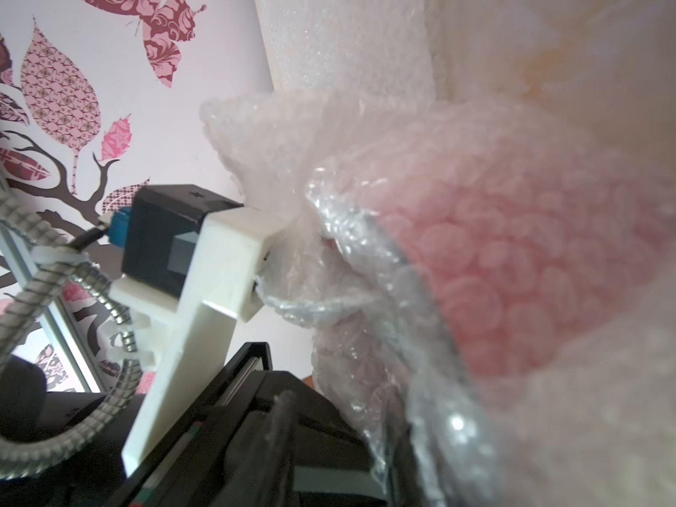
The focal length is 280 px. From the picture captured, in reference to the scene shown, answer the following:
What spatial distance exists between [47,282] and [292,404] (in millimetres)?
89

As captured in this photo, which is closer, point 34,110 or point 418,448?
point 418,448

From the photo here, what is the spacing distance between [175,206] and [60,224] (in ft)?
1.842

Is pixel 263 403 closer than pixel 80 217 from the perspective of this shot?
Yes

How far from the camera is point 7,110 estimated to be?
16.71 inches

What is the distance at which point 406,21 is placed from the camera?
0.154 meters

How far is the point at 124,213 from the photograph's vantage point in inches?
3.87

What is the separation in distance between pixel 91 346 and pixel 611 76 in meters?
0.715

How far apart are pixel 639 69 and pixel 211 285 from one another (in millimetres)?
139

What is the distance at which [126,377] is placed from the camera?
11.7 cm

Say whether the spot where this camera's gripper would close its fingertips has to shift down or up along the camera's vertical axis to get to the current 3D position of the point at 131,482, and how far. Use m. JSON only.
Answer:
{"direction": "down", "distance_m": 0.019}

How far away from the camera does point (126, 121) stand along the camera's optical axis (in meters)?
0.477

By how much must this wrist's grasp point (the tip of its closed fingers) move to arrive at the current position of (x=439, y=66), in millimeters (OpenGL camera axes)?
(50, 138, -46)

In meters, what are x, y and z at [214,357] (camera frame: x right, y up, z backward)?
(-0.052, -0.041, -0.123)

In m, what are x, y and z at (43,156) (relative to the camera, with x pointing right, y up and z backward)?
(-0.463, 0.143, -0.449)

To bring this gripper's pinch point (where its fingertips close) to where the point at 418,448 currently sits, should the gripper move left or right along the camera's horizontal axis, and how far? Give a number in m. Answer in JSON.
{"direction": "right", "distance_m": 0.017}

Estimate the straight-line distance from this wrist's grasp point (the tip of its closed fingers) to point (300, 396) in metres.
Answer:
0.036

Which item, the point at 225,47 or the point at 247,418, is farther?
the point at 225,47

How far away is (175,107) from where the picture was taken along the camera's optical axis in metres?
0.497

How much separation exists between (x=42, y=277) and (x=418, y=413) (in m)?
0.122

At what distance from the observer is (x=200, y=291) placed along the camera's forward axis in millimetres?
91

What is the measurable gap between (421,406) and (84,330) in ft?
2.147

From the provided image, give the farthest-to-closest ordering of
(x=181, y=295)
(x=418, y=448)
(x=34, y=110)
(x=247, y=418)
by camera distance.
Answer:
(x=34, y=110) > (x=247, y=418) > (x=181, y=295) > (x=418, y=448)

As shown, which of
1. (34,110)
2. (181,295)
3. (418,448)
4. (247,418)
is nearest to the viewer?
(418,448)

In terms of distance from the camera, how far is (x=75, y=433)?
4.53 inches

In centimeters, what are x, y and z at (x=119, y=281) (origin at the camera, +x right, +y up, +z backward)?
(-7.5, -0.9, -9.9)

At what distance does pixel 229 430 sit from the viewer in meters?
0.110
